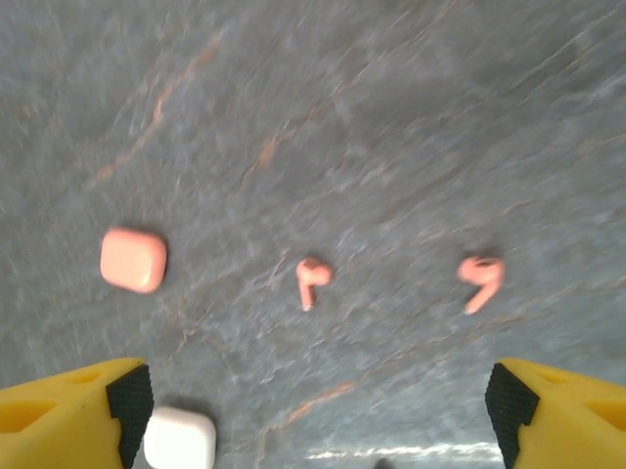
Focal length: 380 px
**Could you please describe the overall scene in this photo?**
The photo looks down on a dark grey surface with white and rusty-brown veins. A few small items are spread out on it, including two pinkish-orange earbuds, a matching case-like object and a white one near the bottom left. Yellow and black gripper fingers reach in from the lower left and right edges.

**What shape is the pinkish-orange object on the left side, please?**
A square with rounded corners.

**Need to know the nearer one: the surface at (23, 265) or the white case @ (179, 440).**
the white case @ (179, 440)

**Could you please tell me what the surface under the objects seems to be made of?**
It seems to be made of marble or a similar veined stone.

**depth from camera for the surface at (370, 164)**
9.6 inches

